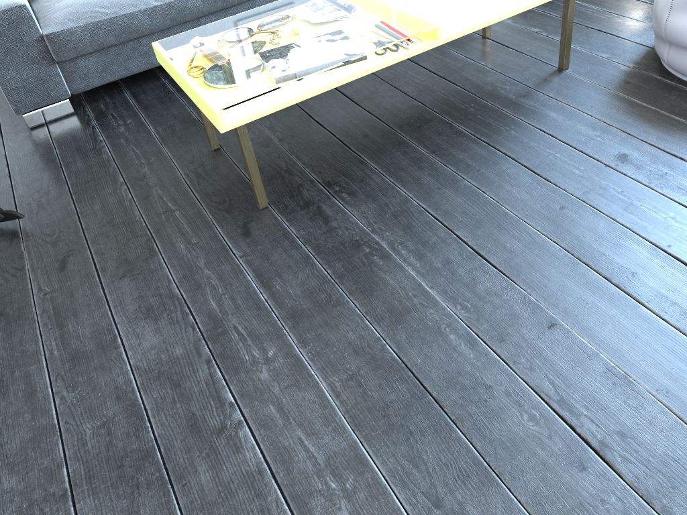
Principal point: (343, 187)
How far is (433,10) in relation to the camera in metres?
10.6

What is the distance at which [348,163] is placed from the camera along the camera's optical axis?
1.91 m

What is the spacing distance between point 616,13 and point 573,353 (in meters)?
1.82

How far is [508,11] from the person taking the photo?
1.82m

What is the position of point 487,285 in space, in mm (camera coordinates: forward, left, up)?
(1422, -346, -237)

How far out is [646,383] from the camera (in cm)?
117

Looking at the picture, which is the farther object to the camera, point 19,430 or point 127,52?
point 127,52

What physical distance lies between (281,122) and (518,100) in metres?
0.85

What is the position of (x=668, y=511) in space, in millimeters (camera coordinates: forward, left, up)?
(981, -540, -538)

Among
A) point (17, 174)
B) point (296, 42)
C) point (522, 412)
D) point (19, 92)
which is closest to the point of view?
point (522, 412)

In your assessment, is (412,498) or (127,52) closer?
(412,498)

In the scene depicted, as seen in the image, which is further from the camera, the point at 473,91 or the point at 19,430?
the point at 473,91

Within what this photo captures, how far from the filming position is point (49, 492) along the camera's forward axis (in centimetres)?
116

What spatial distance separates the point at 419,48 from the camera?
1706 millimetres

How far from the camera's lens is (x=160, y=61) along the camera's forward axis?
6.23 ft

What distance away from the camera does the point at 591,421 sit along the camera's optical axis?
1119 millimetres

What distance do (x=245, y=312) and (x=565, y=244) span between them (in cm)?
82

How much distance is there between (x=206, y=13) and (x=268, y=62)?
8.68 meters

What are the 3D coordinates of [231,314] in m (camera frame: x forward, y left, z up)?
(1.46, 0.28, -0.32)

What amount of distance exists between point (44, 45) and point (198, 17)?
62 cm

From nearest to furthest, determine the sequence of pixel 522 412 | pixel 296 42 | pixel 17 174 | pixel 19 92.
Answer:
1. pixel 522 412
2. pixel 17 174
3. pixel 19 92
4. pixel 296 42

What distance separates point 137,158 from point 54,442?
1.10 meters

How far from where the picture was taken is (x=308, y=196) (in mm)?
1805
